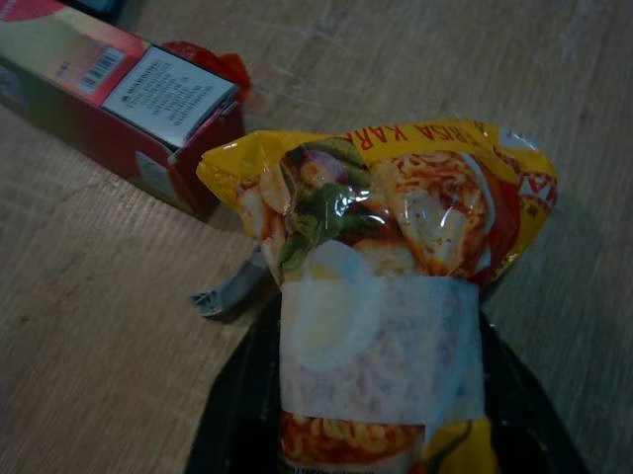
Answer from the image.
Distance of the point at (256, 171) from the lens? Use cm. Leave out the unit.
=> 9.2
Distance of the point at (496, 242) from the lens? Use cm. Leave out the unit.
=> 7.9
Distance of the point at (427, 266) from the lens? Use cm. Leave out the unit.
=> 6.9
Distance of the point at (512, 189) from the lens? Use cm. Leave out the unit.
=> 8.6
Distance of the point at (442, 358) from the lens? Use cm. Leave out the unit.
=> 6.4
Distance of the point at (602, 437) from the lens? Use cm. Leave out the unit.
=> 10.5
